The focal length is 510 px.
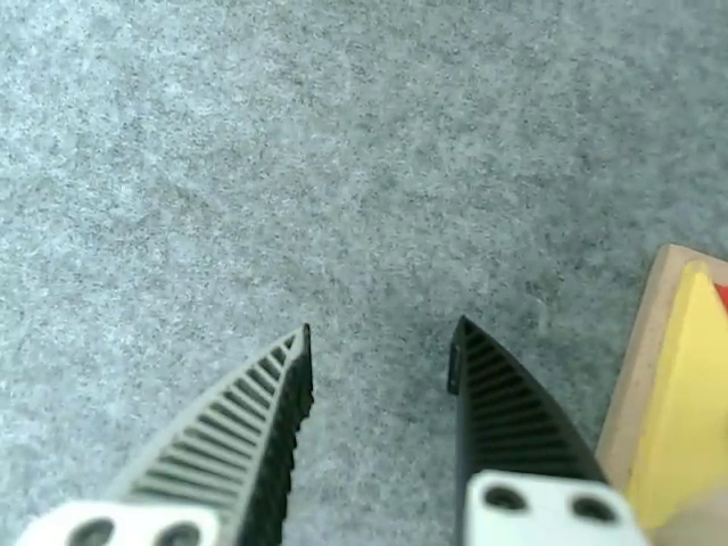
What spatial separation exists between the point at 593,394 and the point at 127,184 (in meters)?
0.194

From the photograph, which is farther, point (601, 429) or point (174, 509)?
point (601, 429)

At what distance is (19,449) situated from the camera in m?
0.185

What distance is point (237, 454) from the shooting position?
87 millimetres

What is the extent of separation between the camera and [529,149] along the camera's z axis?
0.206 metres

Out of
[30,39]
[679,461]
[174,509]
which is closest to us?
[174,509]

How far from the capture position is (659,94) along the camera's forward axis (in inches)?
8.32

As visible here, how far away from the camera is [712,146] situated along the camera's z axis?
0.209 meters

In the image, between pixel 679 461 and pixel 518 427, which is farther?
pixel 679 461

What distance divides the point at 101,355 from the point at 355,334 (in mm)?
94

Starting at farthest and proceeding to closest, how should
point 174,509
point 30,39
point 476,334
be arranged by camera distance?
point 30,39 > point 476,334 > point 174,509

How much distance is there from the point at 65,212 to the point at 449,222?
0.148m

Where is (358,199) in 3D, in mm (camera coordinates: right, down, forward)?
(-2, -29, 201)

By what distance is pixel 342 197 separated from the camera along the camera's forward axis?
0.201 metres

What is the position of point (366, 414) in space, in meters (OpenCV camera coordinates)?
(0.001, 0.051, 0.189)

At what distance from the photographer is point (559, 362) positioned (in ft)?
0.634

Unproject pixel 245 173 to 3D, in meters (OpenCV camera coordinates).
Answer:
(-0.046, -0.039, 0.201)

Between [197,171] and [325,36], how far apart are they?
76mm

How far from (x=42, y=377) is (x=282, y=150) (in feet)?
0.402

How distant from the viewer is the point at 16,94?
204 millimetres

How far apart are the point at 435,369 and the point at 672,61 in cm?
16.2

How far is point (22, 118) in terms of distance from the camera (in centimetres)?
20.3
